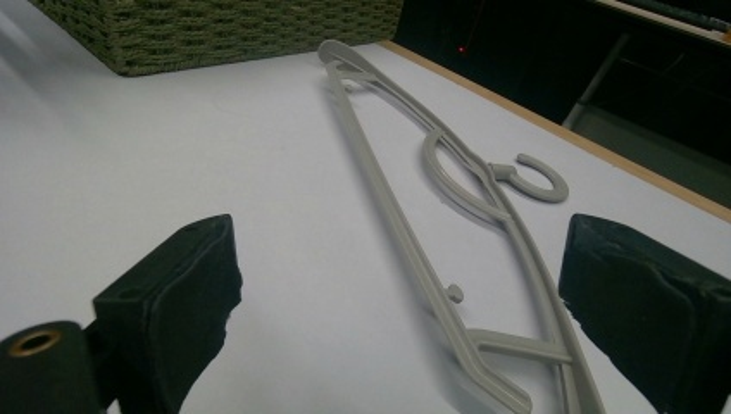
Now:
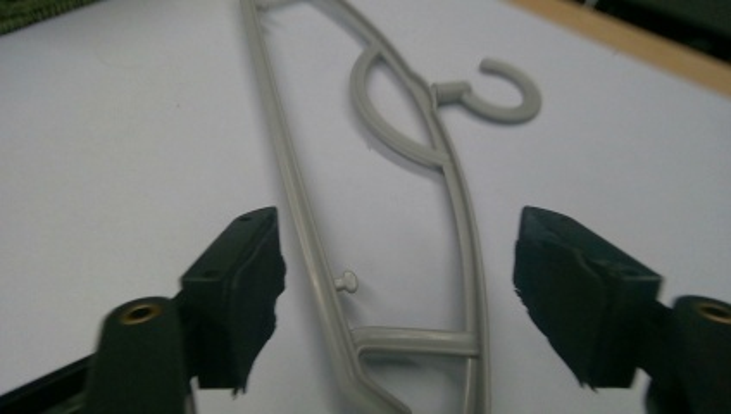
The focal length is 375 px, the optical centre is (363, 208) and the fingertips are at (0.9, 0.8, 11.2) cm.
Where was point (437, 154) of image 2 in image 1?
[501, 213]
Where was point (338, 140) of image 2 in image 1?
[420, 192]
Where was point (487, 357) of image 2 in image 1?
[584, 363]
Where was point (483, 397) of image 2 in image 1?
[592, 396]
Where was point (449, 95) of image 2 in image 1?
[500, 174]
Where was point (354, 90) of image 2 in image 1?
[427, 159]
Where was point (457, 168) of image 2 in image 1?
[519, 223]
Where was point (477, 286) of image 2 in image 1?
[557, 312]
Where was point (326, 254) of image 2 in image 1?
[434, 271]
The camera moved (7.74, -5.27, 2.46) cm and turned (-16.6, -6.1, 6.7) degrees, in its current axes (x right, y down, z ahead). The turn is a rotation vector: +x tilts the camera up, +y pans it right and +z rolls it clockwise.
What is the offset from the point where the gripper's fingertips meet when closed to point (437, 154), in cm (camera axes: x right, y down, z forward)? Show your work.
In image 1: (501, 213)
Lens distortion: small
Corrected for the turn = (501, 213) rotated by (16.6, 6.1, -6.7) degrees = (549, 79)
Parallax in x = 549 - 437 = 112 px
Pixels from centre = 549 - 363 = 186 px
Depth = (focal length · move right - pixels from centre · move ahead) / parallax = (375 · 7.74 - 186 · 2.46) / 112 = (2902.5 - 457.56) / 112 = 2444.94 / 112 = 21.8 cm
Right of the camera = (x - centre x) · depth / focal length = (437 - 363) · 21.8 / 375 = 4.3 cm
Down from the camera = (y - centre y) · depth / focal length = (154 - 208) · 21.8 / 375 = -3.1 cm
From the fingertips = (right, down, depth) - fingertips = (4.3, -3.1, 21.8) - (0.9, 0.8, 11.2) = (3.4, -3.9, 10.6) cm
If I closed now, would that point be between the fingertips? no
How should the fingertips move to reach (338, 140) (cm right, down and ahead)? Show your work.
In image 1: (420, 192)
Lens distortion: small
Corrected for the turn = (420, 192) rotated by (16.6, 6.1, -6.7) degrees = (457, 67)
Parallax in x = 457 - 338 = 119 px
Pixels from centre = 457 - 363 = 94 px
Depth = (focal length · move right - pixels from centre · move ahead) / parallax = (375 · 7.74 - 94 · 2.46) / 119 = (2902.5 - 231.24) / 119 = 2671.26 / 119 = 22.4 cm
Right of the camera = (x - centre x) · depth / focal length = (338 - 363) · 22.4 / 375 = -1.5 cm
Down from the camera = (y - centre y) · depth / focal length = (140 - 208) · 22.4 / 375 = -4.1 cm
From the fingertips = (right, down, depth) - fingertips = (-1.5, -4.1, 22.4) - (0.9, 0.8, 11.2) = (-2.4, -4.9, 11.2) cm
If I closed now, would that point be between the fingertips? no
